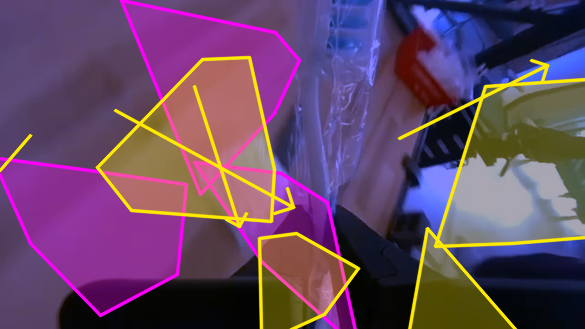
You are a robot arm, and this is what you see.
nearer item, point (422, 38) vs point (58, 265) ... Point (58, 265).
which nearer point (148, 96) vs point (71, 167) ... Point (71, 167).
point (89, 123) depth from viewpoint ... 24.7 cm.
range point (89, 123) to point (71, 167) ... 4.0 cm.
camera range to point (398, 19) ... 65.3 cm.
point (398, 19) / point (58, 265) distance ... 71.7 cm.
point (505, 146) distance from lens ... 72.9 cm.
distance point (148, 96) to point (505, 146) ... 80.1 cm.
